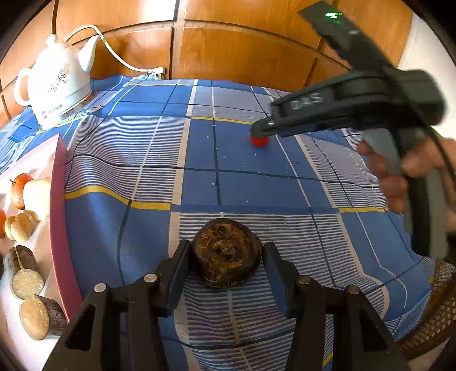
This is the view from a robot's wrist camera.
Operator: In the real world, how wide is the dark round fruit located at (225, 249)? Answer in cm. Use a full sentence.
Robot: The real width of the dark round fruit located at (225, 249) is roughly 4.4 centimeters.
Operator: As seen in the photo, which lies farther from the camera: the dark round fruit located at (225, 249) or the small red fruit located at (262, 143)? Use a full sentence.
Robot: Between the dark round fruit located at (225, 249) and the small red fruit located at (262, 143), the greater distance from the camera belongs to the small red fruit.
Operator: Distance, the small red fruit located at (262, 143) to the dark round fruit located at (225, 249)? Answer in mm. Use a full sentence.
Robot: Taking depth into account, the small red fruit located at (262, 143) and the dark round fruit located at (225, 249) are 156 millimeters apart.
